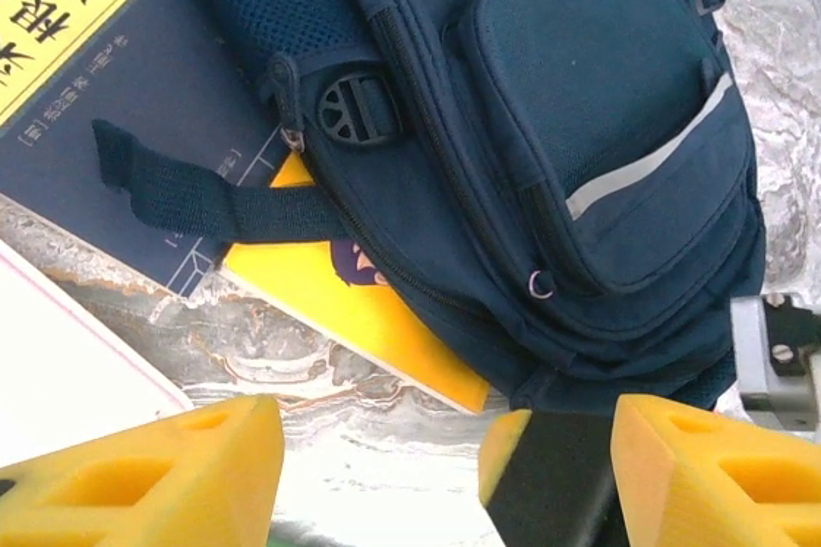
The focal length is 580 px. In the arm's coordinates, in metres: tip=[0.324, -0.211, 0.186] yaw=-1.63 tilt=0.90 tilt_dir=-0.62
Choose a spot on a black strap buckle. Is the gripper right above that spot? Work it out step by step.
Black strap buckle: at (359, 111)
Spot straight below the gripper: (218, 396)
Offset right in the picture ≈ 0.033 m
Offset up in the picture ≈ 0.111 m
Picture right, in the arm's axes = (cos(yaw), sin(yaw)) = (cos(-1.63), sin(-1.63)) = (-0.059, -0.998)
Picture up, in the arm's axes = (-sin(yaw), cos(yaw)) = (0.998, -0.059)
Move = offset right × picture right + offset up × picture up = 0.033 × (-0.059, -0.998) + 0.111 × (0.998, -0.059) = (0.109, -0.039) m
Target = tip + move = (0.324, -0.211) + (0.109, -0.039) = (0.433, -0.250) m
Distance to move = √(0.109² + (-0.039)²) = 0.116 m
Lined up (within 0.02 m)? 0.116 ≥ 0.02, so no
